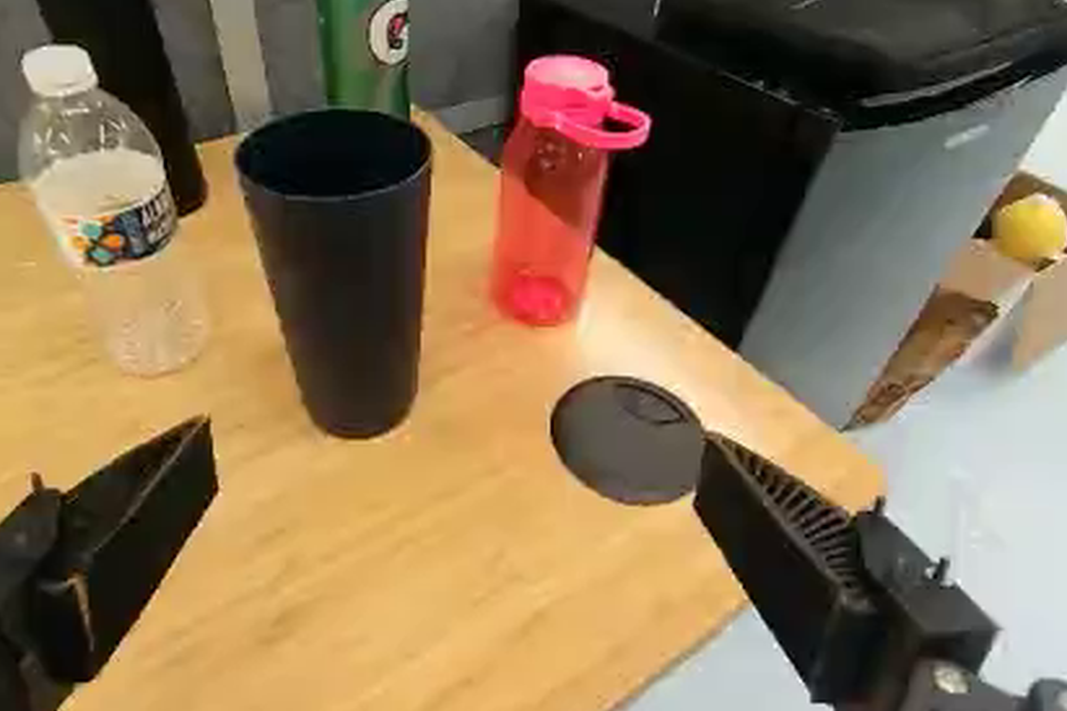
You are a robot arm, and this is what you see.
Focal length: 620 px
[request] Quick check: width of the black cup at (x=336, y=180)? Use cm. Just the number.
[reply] 7.3
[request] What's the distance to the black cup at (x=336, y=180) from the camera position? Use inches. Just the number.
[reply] 12.9
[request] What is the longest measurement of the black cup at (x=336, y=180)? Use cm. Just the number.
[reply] 17.7
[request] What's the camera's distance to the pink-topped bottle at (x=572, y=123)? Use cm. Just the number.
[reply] 33.6
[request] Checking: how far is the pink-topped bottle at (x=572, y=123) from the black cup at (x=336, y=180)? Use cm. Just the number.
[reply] 13.1
